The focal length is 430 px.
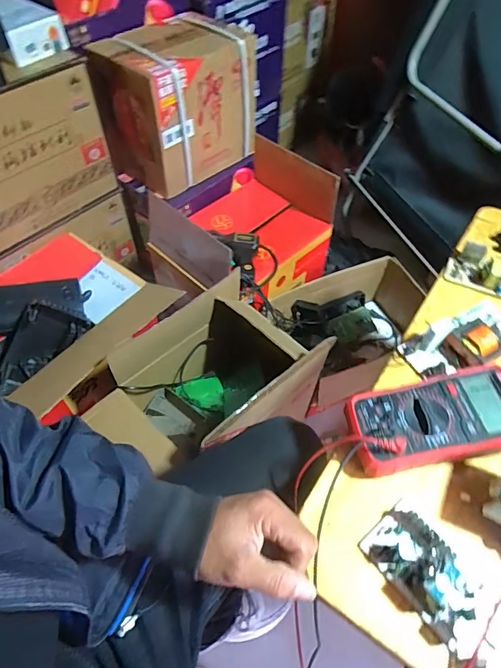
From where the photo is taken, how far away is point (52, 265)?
1.01m

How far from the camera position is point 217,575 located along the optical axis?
0.35 meters

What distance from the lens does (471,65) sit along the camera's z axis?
102.1 cm

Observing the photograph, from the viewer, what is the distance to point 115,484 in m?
0.37

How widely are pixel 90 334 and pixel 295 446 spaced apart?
0.53 m

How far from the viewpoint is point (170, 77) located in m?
0.89

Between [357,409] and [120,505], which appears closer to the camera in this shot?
[120,505]

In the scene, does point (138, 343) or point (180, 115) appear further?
point (180, 115)

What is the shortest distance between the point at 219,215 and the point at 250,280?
0.26m

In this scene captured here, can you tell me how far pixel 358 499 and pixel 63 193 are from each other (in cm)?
91.9

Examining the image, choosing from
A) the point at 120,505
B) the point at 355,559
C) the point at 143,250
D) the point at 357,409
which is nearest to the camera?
the point at 120,505

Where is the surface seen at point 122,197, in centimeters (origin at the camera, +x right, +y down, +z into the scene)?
(-33.7, -36.0, 114.4)

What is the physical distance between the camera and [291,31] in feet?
4.49

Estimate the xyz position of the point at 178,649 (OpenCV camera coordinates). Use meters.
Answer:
(-0.074, 0.326, 0.448)

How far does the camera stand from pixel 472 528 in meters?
0.44

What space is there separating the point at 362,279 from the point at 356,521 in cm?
82.5

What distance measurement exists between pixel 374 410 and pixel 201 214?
79.2cm

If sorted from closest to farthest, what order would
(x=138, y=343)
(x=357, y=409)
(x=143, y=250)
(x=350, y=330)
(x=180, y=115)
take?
1. (x=357, y=409)
2. (x=138, y=343)
3. (x=180, y=115)
4. (x=350, y=330)
5. (x=143, y=250)

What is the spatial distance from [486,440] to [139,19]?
1088mm

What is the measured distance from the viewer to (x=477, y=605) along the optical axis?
392 mm

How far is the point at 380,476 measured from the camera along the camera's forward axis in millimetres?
457

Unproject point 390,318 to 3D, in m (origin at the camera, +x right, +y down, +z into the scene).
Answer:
(0.404, -0.045, 1.251)

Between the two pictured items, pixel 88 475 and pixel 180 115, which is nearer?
pixel 88 475
